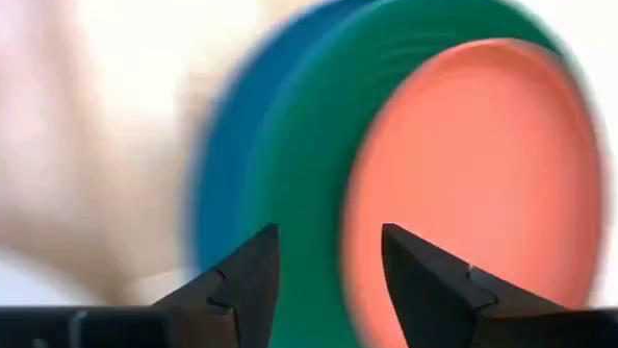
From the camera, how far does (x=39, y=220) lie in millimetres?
161

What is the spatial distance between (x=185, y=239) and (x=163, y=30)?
0.111 m

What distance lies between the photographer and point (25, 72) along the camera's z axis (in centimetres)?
15.6

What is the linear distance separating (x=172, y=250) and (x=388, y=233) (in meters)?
0.130

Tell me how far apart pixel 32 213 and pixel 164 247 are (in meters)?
0.063

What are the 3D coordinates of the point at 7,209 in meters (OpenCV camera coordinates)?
(-0.143, 0.017, 0.156)

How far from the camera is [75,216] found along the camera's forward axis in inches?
6.53

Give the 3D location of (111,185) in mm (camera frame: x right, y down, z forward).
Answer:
(-102, 6, 171)

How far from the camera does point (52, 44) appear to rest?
0.159 meters

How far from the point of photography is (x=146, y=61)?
173 millimetres

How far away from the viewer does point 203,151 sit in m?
0.179

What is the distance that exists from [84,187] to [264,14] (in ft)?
0.440

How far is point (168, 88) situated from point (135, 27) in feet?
0.109

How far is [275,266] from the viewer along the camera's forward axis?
0.091m

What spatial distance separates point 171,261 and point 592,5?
0.377 m

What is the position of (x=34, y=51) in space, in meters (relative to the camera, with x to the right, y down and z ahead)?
(-0.130, -0.058, 0.157)

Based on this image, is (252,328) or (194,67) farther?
(194,67)

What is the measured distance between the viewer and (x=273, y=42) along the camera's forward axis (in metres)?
0.186

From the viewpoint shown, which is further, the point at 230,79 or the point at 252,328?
the point at 230,79

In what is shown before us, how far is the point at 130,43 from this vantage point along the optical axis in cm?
17.0

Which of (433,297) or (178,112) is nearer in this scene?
(433,297)
